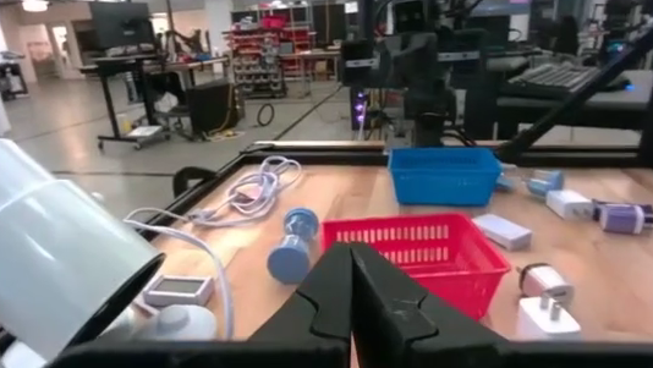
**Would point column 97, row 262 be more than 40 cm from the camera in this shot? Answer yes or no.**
No

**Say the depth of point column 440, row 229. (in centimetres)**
42.2

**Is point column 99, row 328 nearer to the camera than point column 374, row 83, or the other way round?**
point column 99, row 328

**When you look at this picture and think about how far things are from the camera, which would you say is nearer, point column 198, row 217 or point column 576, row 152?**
point column 198, row 217

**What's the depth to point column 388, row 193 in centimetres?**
62.8

